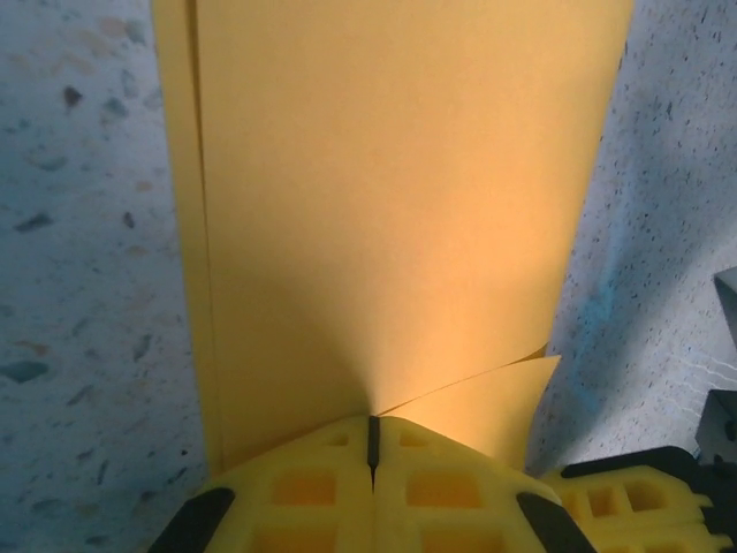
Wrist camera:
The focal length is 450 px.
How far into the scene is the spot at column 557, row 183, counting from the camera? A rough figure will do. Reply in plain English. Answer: About 112mm from the camera.
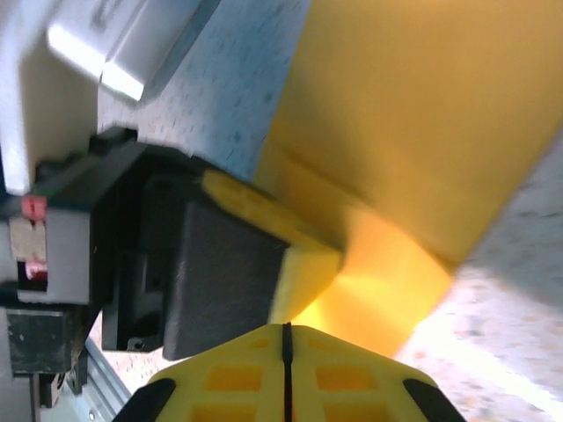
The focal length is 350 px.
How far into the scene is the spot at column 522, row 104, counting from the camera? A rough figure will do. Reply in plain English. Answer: About 96mm from the camera.
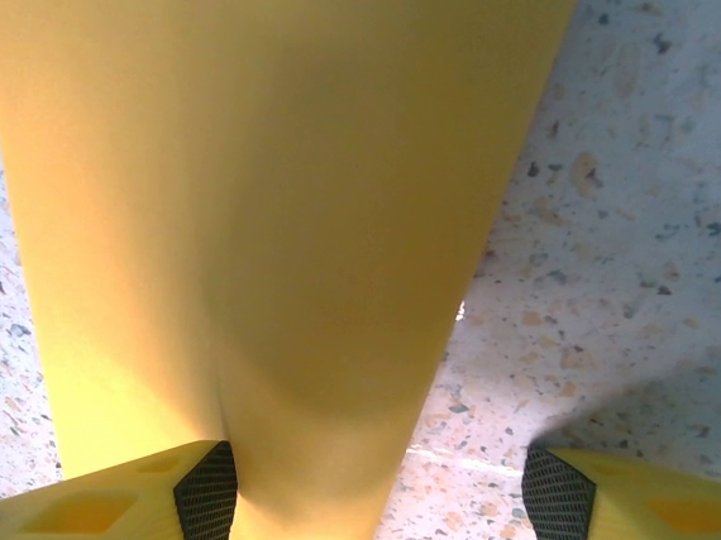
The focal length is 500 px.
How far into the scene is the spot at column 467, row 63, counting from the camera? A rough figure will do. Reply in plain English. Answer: About 62mm from the camera.
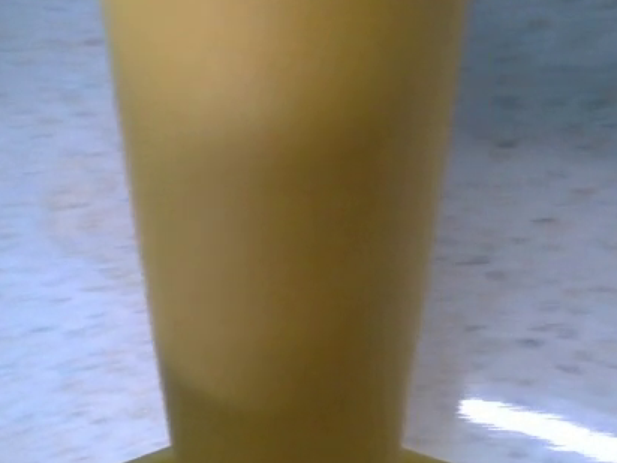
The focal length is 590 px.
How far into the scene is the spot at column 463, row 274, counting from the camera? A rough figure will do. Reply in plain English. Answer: About 167mm from the camera.
